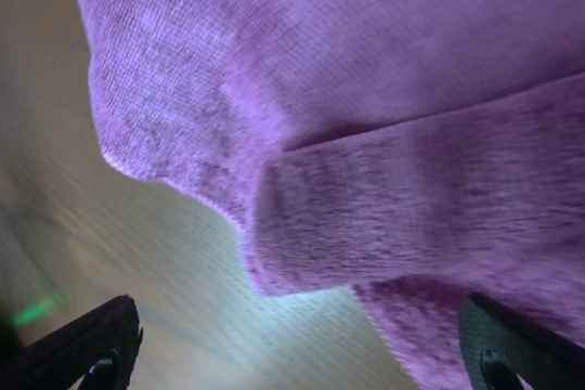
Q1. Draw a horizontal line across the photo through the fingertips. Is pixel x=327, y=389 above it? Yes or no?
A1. No

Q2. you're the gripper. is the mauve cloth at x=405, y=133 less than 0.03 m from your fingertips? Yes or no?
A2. No

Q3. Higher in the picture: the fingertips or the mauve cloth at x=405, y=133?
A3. The mauve cloth at x=405, y=133

